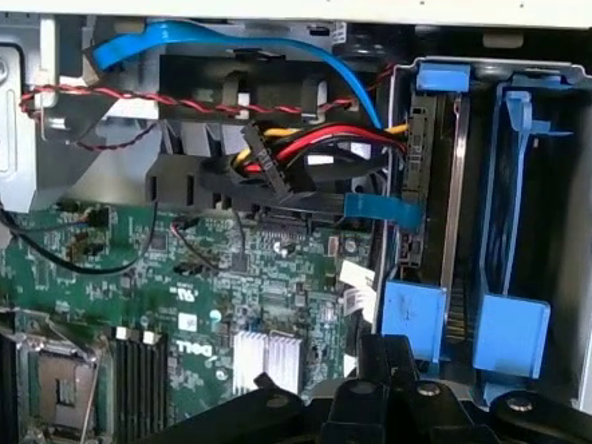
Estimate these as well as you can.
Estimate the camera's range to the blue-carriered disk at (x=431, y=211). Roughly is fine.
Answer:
18 centimetres.
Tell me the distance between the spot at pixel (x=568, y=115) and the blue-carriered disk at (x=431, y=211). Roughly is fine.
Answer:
7 centimetres.
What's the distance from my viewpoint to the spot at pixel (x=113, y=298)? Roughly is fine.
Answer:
39 centimetres.
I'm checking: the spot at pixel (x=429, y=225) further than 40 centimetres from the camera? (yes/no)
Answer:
No.
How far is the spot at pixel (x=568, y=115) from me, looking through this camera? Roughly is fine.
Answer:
19 centimetres.
